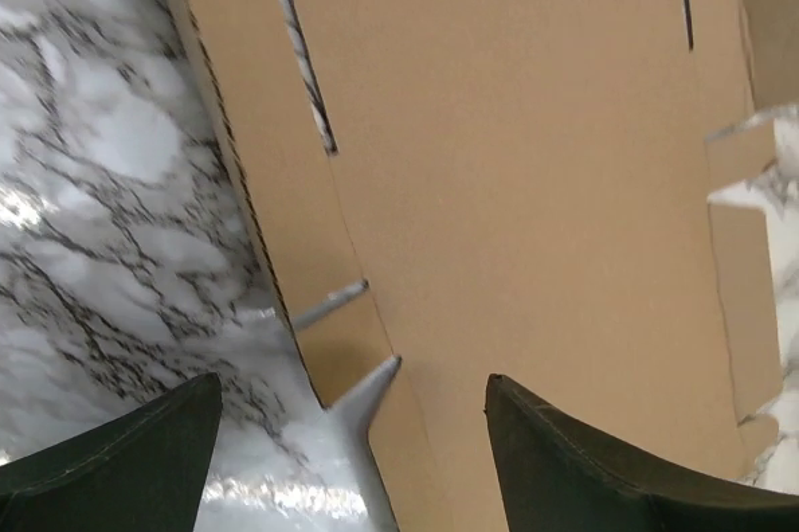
> Going 20cm along the direction the fingers point: short of the cardboard seen at column 523, row 169 still?
Nope
> Does the end effector need a leftward or rightward shift to align with the cardboard seen at column 523, row 169?
right
